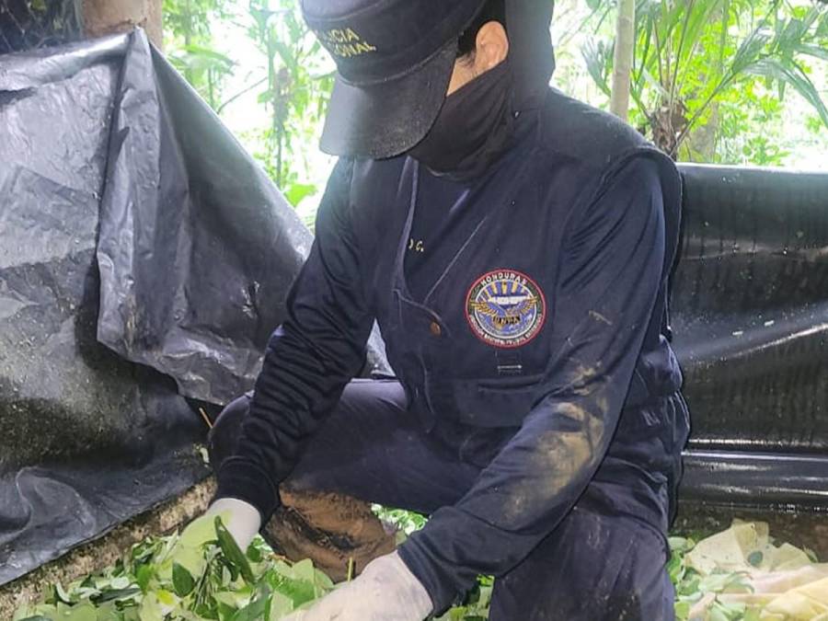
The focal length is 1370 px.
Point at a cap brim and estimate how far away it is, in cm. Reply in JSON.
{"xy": [387, 110], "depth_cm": 148.2}
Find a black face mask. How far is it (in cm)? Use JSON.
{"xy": [470, 127], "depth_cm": 152.9}
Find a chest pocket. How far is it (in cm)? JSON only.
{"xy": [496, 400], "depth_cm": 162.9}
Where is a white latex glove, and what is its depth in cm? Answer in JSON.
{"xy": [237, 519], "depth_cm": 163.7}
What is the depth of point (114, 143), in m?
1.93
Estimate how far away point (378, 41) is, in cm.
145.0
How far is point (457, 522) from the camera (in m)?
1.45
